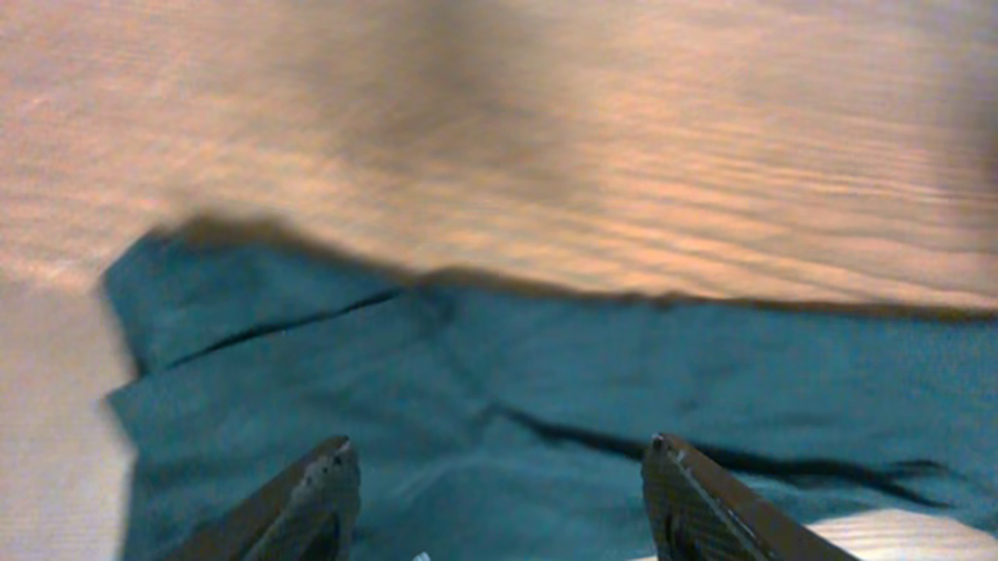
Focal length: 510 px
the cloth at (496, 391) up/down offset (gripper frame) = down by 0.09m
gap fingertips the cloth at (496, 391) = 0.17m
